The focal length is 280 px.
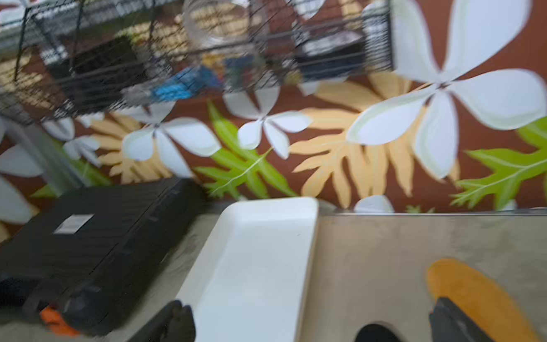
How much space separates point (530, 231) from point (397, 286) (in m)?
0.21

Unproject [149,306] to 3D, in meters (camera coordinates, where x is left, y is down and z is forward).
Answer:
(0.193, 0.199, 0.483)

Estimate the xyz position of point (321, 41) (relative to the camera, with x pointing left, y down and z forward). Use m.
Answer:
(-0.053, -0.130, 0.290)

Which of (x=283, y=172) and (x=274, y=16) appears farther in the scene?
(x=283, y=172)

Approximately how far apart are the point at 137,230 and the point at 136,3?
0.33m

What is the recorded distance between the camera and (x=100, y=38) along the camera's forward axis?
1.622 feet

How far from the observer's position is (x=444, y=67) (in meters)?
0.34

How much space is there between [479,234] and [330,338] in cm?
25.7

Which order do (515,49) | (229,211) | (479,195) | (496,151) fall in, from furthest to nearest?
(229,211), (479,195), (496,151), (515,49)

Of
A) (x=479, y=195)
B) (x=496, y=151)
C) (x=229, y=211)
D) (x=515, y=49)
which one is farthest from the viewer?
(x=229, y=211)

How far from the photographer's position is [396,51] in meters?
0.35

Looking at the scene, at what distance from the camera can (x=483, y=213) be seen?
412mm

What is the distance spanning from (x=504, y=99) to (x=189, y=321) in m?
0.43

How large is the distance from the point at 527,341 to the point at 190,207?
548mm

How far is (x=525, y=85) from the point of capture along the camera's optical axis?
31.5cm

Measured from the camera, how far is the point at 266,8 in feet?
1.22

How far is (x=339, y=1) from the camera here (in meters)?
0.34

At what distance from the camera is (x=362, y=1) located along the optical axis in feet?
1.09

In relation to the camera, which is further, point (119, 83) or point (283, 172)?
point (283, 172)

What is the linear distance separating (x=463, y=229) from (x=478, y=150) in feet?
0.37

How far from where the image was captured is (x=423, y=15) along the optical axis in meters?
0.32

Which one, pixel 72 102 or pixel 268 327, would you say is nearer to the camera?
pixel 268 327

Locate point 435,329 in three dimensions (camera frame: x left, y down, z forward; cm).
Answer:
(-5.4, 4.9, 8.9)
